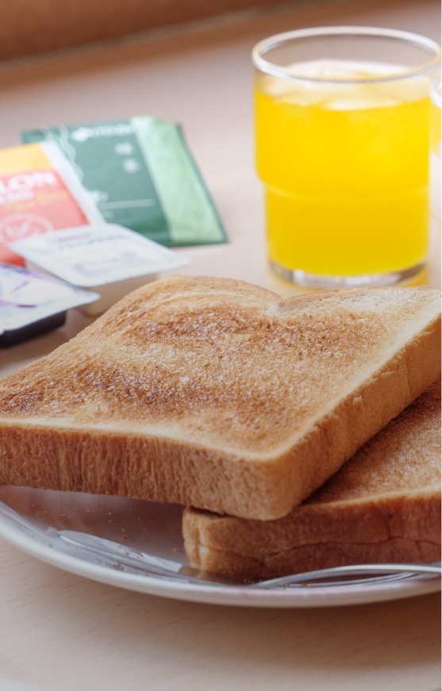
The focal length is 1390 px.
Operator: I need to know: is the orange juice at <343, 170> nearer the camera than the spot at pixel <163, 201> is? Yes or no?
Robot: Yes.
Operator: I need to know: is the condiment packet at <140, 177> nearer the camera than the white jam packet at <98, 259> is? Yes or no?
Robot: No.
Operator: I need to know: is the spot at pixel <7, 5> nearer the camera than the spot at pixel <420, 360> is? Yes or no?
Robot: No.
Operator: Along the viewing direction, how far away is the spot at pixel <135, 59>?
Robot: The camera is 73.6 cm from the spot at pixel <135, 59>.
